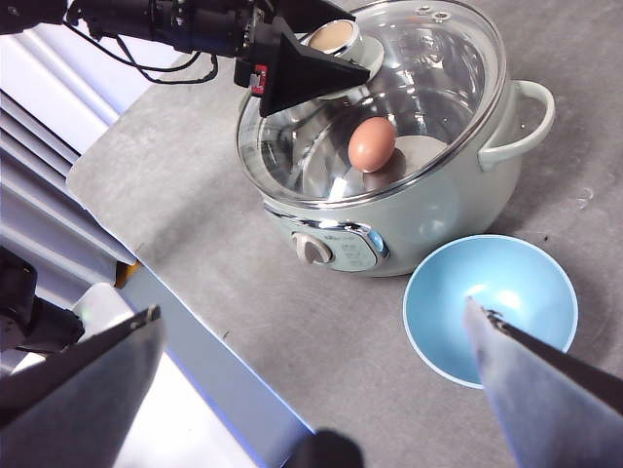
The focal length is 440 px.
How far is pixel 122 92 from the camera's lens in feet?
4.512

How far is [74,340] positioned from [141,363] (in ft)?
1.703

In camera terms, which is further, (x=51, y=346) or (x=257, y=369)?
(x=51, y=346)

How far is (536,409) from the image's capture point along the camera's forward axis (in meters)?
0.100

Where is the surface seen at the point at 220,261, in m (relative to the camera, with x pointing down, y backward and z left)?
(0.036, -0.536, 0.121)

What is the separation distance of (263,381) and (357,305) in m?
0.118

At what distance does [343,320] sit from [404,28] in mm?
278

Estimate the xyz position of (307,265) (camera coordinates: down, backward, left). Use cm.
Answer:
(3.6, -47.9, 1.3)

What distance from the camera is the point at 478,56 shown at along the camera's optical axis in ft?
1.143

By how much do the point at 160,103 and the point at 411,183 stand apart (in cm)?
64.5

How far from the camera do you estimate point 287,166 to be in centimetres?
43.5

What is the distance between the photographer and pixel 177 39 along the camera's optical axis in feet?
1.082

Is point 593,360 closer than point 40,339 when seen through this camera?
Yes

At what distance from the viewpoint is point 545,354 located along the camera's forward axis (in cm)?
10.1

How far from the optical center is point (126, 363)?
10.6 cm

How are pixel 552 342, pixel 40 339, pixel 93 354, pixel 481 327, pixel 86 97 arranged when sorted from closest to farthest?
1. pixel 93 354
2. pixel 481 327
3. pixel 552 342
4. pixel 40 339
5. pixel 86 97

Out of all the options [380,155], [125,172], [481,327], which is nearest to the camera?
[481,327]

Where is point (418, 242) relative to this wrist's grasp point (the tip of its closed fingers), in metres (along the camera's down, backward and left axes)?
(-0.018, -0.222, -0.080)

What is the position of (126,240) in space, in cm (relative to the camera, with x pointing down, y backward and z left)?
(1.1, -63.4, 27.8)

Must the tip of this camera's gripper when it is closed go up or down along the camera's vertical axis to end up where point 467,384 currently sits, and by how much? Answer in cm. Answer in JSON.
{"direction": "down", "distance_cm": 8.4}

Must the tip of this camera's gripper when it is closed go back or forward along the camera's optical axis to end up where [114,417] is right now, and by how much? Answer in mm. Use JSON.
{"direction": "back", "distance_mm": 31}

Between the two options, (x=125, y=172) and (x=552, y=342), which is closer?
(x=552, y=342)

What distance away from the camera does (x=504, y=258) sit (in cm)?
35.5

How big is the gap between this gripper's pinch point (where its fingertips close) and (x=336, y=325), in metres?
0.301

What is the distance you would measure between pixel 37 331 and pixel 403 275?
15.97 inches

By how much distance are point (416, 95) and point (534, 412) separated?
0.390m

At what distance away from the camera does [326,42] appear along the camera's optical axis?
33.2 centimetres
